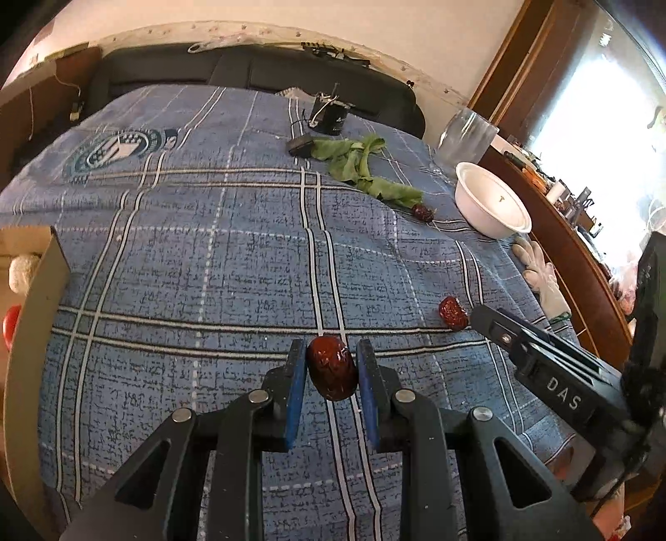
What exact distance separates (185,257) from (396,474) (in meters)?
0.184

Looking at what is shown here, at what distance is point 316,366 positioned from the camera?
10.7 centimetres

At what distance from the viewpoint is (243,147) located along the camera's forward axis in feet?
0.839

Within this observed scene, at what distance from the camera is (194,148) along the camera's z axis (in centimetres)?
22.7

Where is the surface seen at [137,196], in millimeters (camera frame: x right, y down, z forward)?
(-164, -70, 161)

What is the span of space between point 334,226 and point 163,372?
172mm

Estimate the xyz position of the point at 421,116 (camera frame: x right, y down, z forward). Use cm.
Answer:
(46.7, -84.5, 107.1)

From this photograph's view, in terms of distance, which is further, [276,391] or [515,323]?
[515,323]

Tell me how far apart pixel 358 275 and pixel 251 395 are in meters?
0.130

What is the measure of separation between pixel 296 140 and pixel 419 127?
3.736 feet

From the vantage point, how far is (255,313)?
0.475ft

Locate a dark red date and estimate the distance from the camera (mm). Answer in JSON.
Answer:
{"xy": [332, 368], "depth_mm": 104}

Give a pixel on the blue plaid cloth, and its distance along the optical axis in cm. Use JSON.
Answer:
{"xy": [187, 271], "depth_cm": 14.4}

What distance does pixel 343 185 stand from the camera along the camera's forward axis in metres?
0.233

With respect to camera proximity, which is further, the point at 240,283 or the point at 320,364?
the point at 240,283

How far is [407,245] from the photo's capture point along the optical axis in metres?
0.229

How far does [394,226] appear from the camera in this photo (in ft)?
0.748

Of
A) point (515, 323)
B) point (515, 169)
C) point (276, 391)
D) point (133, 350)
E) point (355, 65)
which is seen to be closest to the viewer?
point (276, 391)

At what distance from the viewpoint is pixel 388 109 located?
101.4cm
